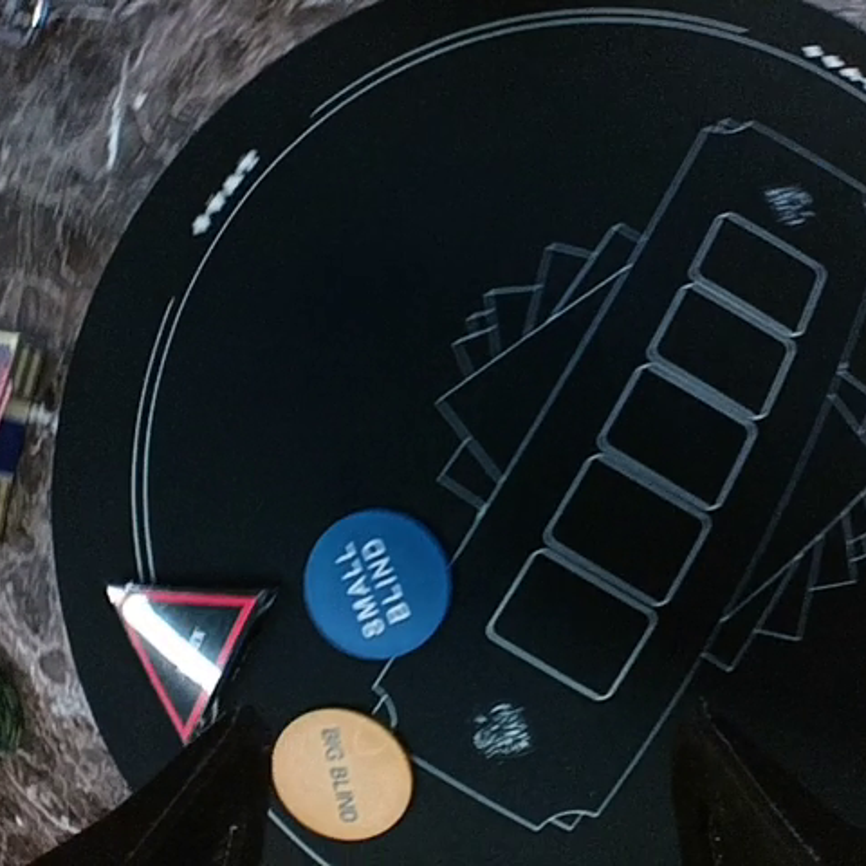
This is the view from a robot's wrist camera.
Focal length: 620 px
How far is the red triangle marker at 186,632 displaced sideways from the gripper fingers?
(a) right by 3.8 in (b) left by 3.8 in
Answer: b
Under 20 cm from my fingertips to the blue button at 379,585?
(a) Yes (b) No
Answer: a
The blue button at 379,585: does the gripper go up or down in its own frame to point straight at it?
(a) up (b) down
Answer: b
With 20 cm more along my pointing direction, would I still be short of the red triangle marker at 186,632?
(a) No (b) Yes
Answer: a
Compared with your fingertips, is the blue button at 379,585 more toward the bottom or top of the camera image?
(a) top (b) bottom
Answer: a
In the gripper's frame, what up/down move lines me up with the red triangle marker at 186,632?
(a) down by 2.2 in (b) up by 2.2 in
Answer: a
